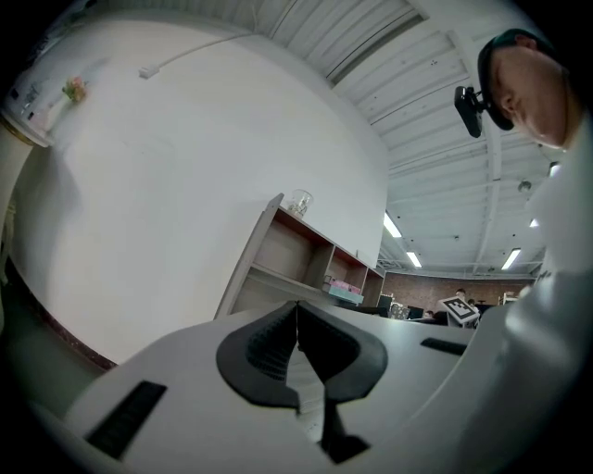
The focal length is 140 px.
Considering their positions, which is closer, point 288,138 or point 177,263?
point 177,263

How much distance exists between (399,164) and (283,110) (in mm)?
1941

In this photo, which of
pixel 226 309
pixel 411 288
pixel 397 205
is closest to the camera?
pixel 226 309

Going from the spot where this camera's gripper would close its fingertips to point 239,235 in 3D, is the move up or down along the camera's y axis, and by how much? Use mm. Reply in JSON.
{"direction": "up", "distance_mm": 57}

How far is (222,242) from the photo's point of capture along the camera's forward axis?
1.597 ft

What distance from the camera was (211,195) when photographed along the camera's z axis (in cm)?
47.3

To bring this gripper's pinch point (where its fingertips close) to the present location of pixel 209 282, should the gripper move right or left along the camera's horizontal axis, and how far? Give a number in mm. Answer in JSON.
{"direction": "left", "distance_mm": 327}

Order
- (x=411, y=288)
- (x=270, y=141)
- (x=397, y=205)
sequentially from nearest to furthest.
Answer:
1. (x=270, y=141)
2. (x=397, y=205)
3. (x=411, y=288)

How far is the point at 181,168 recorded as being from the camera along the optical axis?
1.346 ft

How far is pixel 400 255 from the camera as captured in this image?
431.5 cm

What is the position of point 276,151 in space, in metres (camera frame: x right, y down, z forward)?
(-0.103, -0.426, 0.632)

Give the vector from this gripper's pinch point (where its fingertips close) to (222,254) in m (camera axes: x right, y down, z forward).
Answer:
(-0.285, 0.013, 0.374)

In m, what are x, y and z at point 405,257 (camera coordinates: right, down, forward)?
(3.904, 0.774, 4.288)

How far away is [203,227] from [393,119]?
2.15 meters

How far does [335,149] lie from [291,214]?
28.72 inches

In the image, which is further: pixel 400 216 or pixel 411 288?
pixel 411 288

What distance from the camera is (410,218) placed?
2.58 metres

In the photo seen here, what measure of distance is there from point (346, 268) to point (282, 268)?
1.409ft

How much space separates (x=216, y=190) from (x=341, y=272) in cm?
76.9

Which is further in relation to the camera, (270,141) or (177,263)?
(270,141)

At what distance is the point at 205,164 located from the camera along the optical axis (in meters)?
0.46

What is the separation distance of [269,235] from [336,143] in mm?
851

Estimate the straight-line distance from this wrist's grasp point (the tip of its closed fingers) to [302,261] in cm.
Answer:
55.8

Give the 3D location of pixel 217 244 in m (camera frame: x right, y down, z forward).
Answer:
(-0.295, 0.031, 0.476)

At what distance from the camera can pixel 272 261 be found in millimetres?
584

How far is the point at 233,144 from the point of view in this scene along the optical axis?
1.706 ft

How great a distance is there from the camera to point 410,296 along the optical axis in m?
4.13
